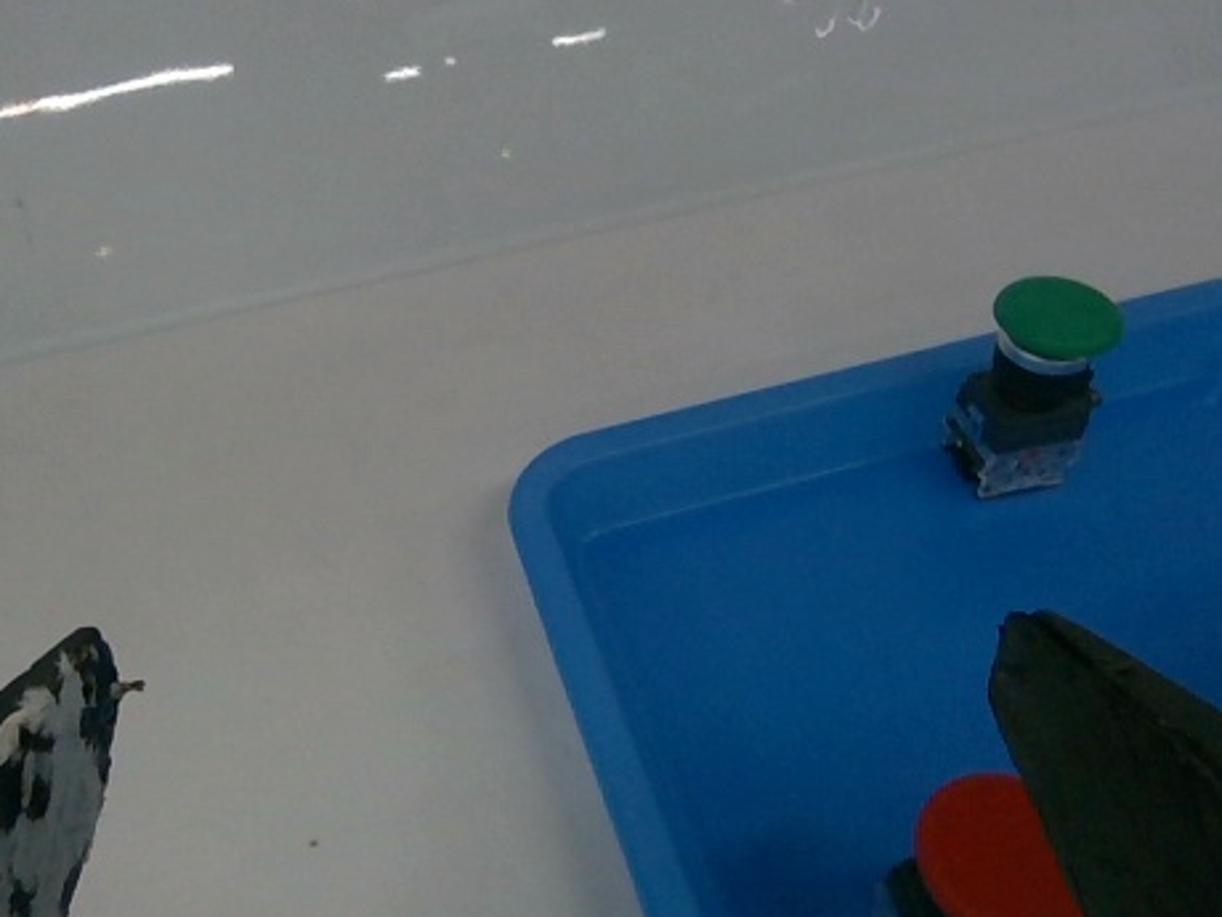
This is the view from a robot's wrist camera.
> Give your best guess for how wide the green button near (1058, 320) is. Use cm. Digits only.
3.8
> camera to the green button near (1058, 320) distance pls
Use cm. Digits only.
33.7
